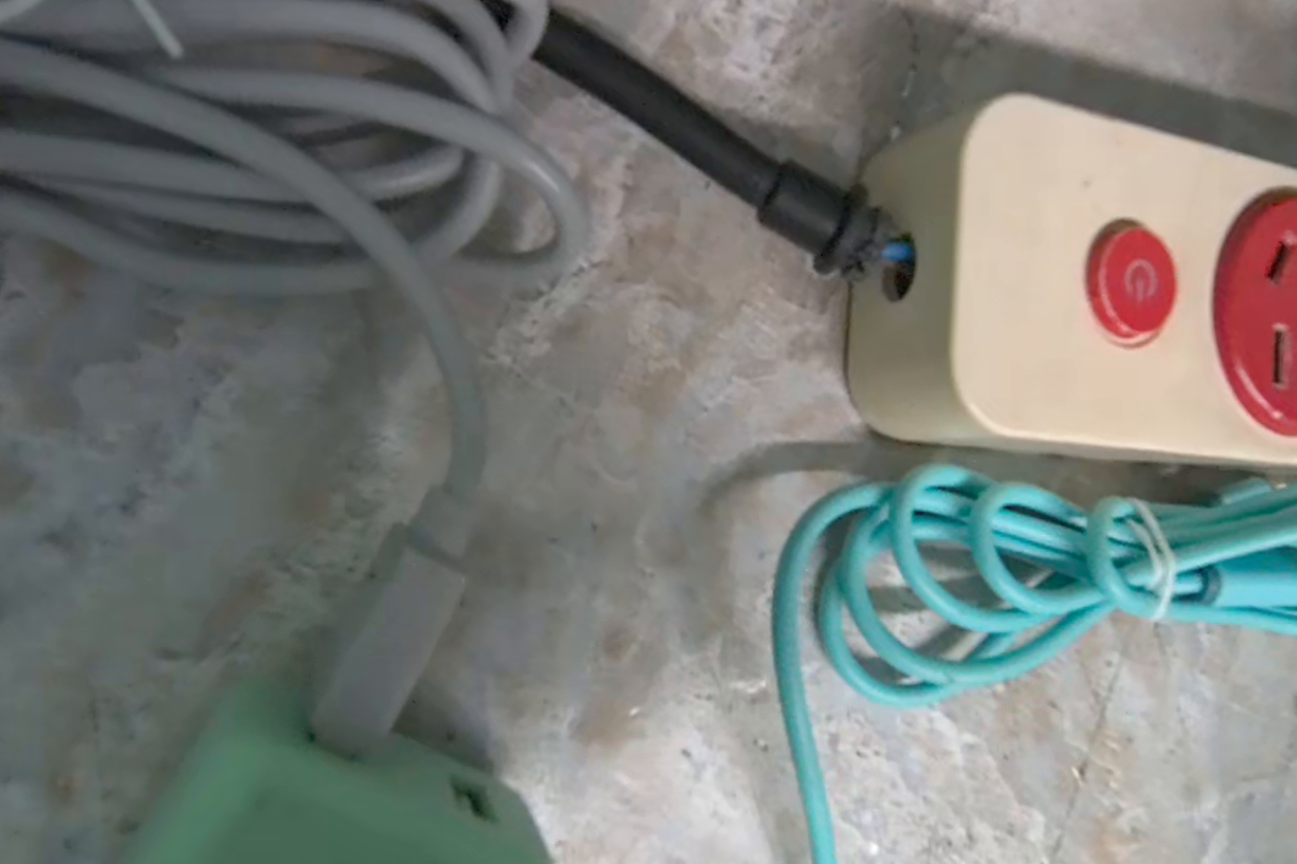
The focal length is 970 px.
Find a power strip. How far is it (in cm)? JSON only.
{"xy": [1148, 295], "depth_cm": 14.3}
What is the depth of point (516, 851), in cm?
10.7
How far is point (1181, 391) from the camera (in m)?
0.147
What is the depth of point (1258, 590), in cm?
16.5
